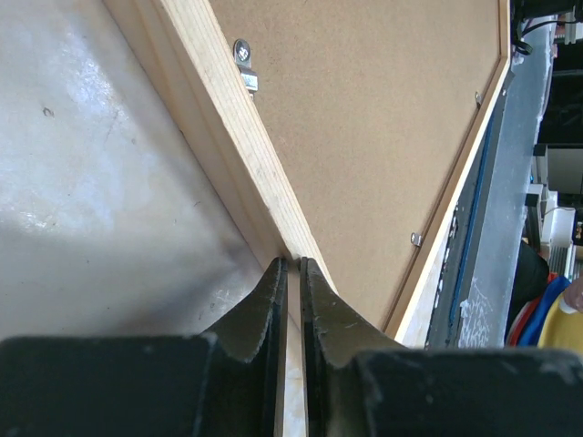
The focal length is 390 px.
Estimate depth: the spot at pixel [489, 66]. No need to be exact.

roughly 44 cm

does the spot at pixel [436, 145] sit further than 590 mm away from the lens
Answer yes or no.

no

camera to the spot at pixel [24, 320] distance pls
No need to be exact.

roughly 9 cm

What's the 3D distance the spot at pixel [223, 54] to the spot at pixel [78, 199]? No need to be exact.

roughly 5 cm

